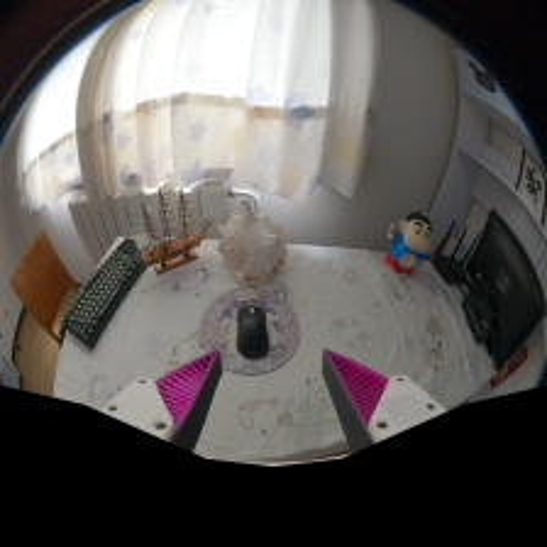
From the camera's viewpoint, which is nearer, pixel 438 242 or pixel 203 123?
pixel 203 123

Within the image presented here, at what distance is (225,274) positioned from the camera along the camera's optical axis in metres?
0.565

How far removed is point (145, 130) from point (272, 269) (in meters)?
0.646

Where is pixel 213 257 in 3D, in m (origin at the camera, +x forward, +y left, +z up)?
(0.606, 0.175, 0.044)

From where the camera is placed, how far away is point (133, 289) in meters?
0.482

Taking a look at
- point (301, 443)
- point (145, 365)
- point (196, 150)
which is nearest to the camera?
point (301, 443)

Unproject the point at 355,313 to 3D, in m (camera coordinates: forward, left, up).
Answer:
(0.525, -0.213, -0.108)

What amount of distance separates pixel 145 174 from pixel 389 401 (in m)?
0.857

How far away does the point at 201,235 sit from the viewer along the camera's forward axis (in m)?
0.566

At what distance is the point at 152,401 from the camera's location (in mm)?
73

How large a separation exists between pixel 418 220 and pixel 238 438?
722 millimetres

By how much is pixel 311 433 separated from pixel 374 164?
0.900 metres

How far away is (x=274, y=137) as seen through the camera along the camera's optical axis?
0.574 meters

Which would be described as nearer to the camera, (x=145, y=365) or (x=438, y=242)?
(x=145, y=365)

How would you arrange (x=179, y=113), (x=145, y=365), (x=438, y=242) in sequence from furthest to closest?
(x=438, y=242)
(x=179, y=113)
(x=145, y=365)

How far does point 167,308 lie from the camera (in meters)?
0.463

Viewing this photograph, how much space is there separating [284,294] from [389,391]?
465 millimetres

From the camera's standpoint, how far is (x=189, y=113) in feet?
1.637

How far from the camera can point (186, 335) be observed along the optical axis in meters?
0.425

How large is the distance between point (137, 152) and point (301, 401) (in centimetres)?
88.3

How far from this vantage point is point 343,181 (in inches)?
27.91

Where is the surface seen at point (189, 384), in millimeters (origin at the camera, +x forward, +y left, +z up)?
(98, 46, -61)

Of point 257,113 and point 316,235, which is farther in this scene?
point 316,235
